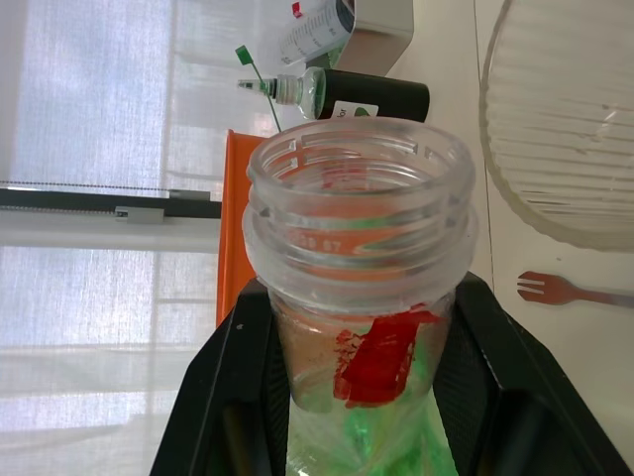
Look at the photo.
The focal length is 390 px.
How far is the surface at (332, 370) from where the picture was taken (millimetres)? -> 68 millimeters.
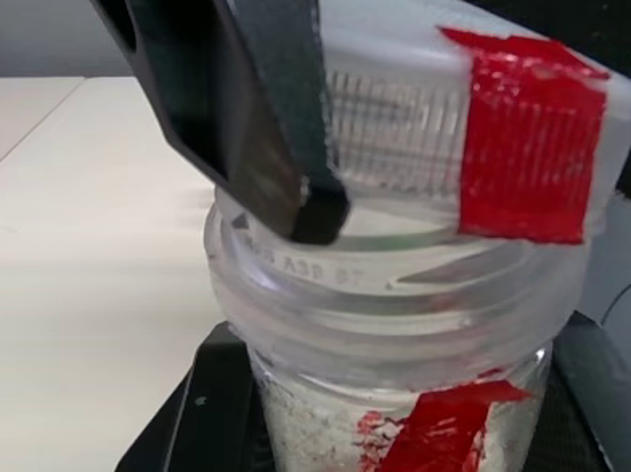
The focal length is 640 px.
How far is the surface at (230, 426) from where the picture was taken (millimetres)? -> 62 millimeters.
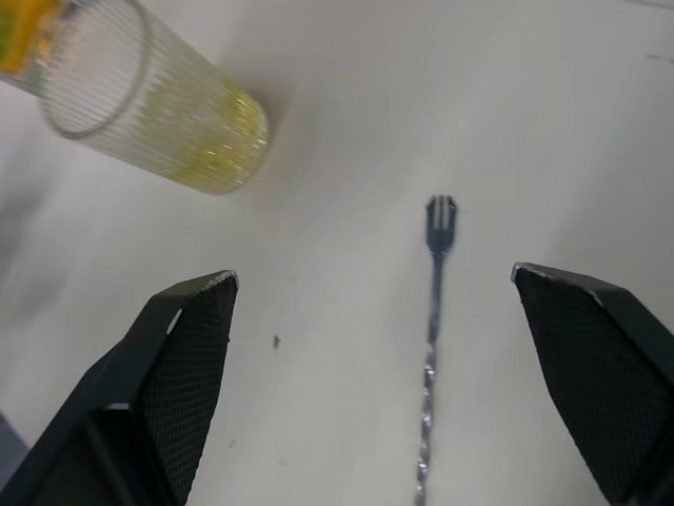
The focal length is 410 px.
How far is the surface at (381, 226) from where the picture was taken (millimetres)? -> 212 millimeters.
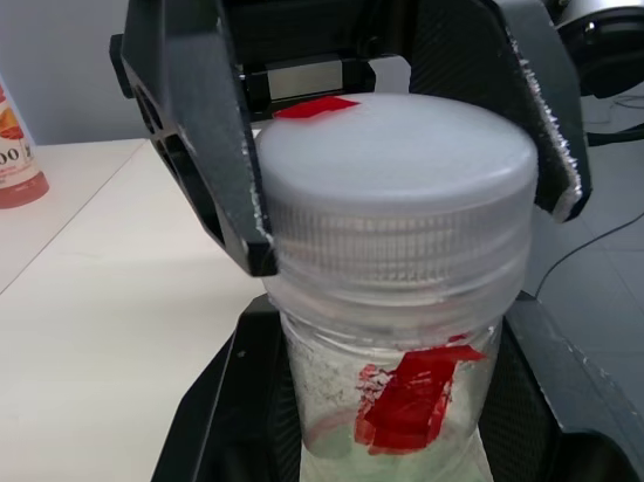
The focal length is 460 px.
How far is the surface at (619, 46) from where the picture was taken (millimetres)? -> 204 millimeters.
